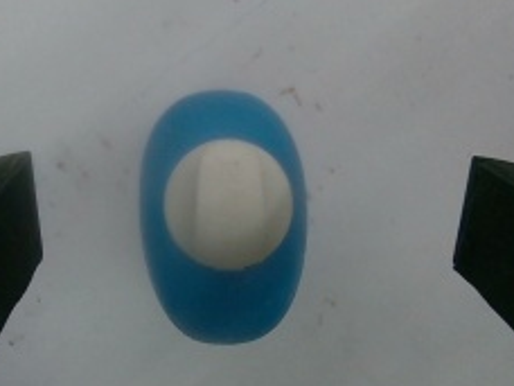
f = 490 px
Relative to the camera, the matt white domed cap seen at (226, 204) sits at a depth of 11.6 centimetres.
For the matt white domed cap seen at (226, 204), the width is 3.1 centimetres.
